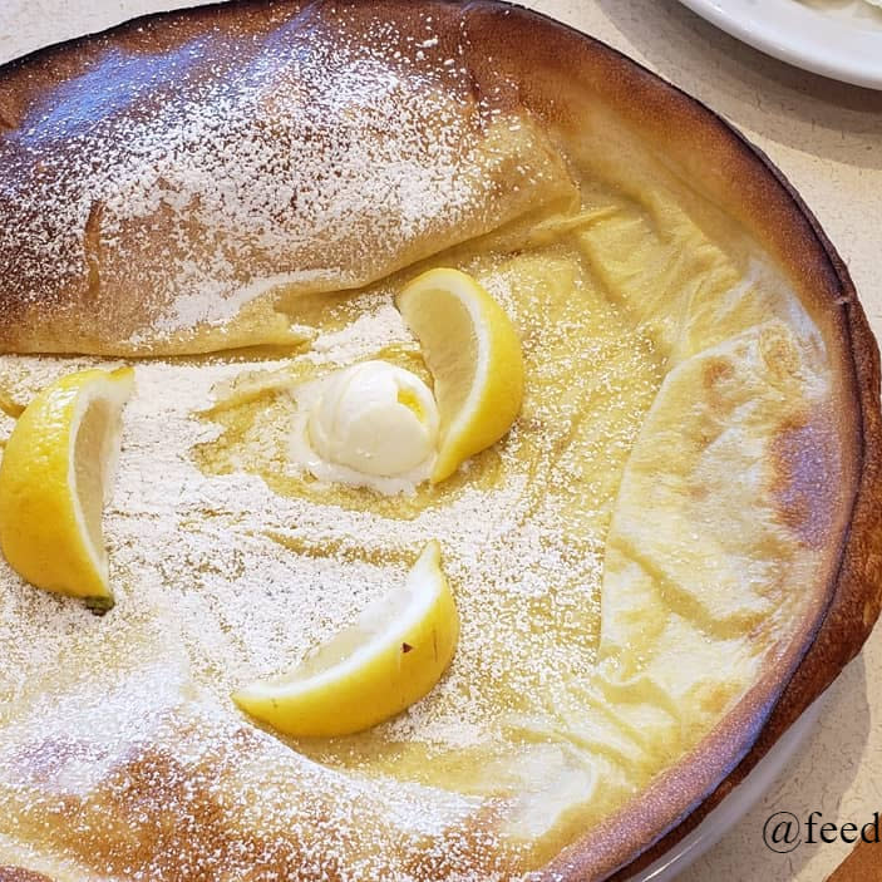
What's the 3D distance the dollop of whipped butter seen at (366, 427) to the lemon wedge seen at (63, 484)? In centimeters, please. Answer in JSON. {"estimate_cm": 8.6}
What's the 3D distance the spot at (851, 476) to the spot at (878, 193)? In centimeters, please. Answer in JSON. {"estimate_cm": 16.8}
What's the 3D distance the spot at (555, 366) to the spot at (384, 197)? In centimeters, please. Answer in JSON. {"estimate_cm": 7.1}
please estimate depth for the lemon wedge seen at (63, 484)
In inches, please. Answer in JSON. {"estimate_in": 20.5}
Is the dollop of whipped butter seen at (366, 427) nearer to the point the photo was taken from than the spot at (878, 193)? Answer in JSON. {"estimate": true}
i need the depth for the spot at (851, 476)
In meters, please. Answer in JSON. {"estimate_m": 0.517}
